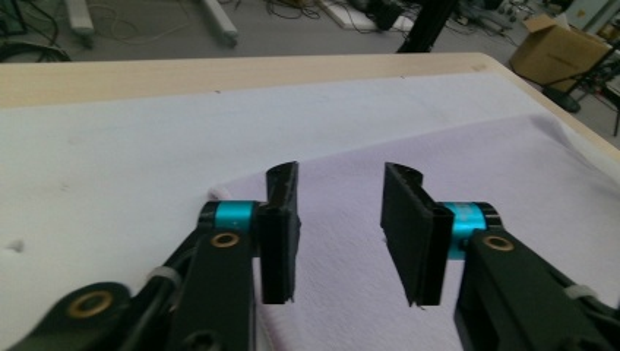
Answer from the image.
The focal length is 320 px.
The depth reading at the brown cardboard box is 223.2 centimetres.
